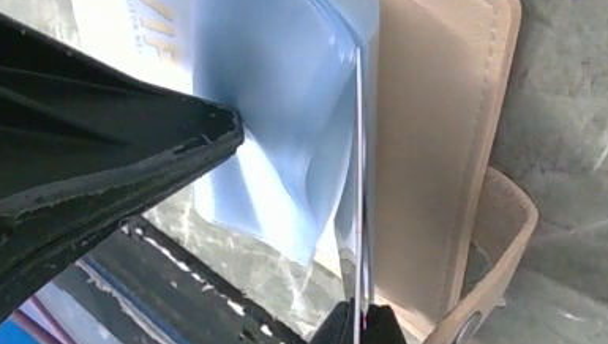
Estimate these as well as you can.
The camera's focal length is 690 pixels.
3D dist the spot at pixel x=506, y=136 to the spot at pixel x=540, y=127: 0.9 cm
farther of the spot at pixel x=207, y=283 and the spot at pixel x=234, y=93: the spot at pixel x=207, y=283
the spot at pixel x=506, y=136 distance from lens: 14.0 cm
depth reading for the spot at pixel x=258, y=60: 18.0 cm
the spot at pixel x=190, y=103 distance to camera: 19.4 cm
